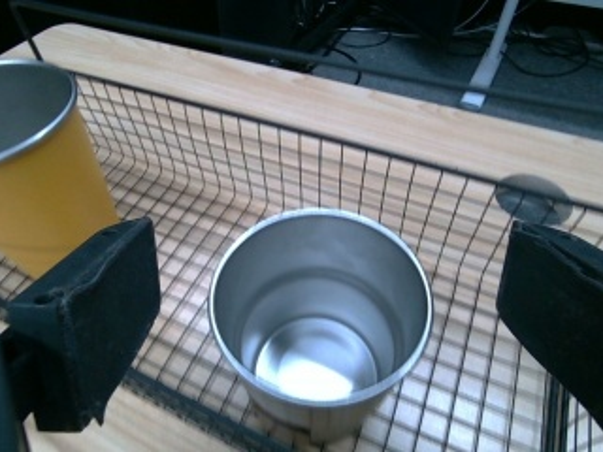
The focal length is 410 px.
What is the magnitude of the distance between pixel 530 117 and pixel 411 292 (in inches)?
55.69

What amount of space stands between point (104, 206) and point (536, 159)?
0.302 metres

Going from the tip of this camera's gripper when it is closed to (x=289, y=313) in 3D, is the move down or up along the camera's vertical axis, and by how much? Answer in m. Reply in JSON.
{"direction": "down", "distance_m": 0.041}

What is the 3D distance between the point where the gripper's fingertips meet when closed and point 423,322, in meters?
0.054

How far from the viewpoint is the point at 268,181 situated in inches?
11.98

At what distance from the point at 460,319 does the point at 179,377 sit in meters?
0.155

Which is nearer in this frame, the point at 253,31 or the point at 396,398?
the point at 396,398

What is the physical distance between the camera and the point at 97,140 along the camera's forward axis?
0.345m

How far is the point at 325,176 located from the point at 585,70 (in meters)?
1.685

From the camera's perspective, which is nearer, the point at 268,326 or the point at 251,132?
the point at 268,326

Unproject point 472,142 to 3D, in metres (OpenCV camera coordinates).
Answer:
(0.134, -0.066, 0.325)

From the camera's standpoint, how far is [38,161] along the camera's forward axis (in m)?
0.171

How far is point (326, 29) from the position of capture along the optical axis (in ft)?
5.422

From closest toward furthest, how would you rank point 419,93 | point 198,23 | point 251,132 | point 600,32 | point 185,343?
point 185,343 → point 251,132 → point 198,23 → point 419,93 → point 600,32

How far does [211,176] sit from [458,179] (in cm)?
18.3

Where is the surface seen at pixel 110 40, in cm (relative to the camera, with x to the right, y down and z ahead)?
(-21.8, -21.2, 45.9)

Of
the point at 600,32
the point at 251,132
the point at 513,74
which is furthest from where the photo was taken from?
the point at 600,32

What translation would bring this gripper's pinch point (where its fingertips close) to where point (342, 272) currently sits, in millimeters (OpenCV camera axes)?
(13, 15, 83)

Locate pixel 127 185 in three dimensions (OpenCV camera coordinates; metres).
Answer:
(-0.133, -0.031, 0.310)

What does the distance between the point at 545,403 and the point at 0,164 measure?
10.46 inches

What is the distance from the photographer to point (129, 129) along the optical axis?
0.353 meters

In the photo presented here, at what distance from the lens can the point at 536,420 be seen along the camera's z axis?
19.5cm

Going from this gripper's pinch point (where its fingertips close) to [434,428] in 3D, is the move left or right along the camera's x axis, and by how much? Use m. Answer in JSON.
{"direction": "right", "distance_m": 0.056}

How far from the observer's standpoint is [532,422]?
194 millimetres

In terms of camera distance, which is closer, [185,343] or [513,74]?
[185,343]

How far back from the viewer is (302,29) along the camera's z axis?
1545 mm

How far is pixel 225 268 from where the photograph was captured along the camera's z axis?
0.160 m
